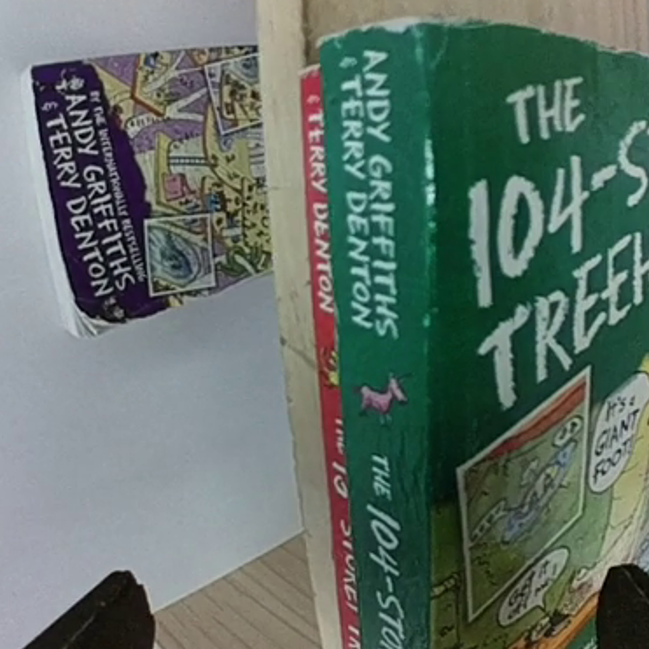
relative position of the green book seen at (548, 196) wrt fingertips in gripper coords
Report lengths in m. 0.026 m to the right, 0.064 m up, 0.024 m forward.
